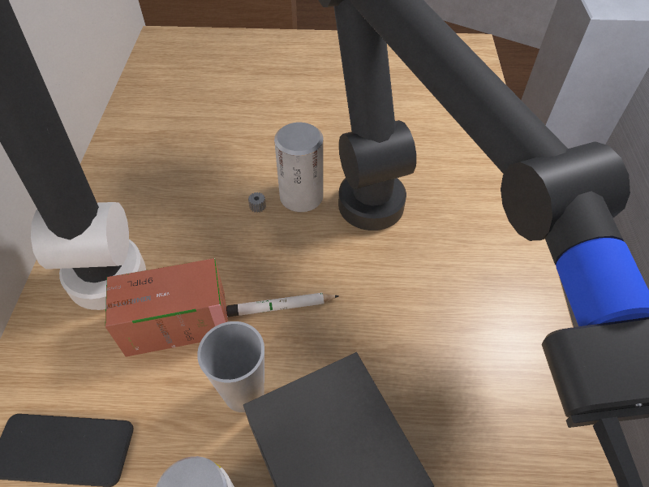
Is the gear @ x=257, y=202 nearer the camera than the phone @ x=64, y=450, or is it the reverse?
phone
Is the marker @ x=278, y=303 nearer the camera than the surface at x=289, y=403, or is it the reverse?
surface at x=289, y=403
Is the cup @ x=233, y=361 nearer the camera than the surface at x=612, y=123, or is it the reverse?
cup @ x=233, y=361
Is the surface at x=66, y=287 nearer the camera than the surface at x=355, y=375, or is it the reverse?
surface at x=355, y=375
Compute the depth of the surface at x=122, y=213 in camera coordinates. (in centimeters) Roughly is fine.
66
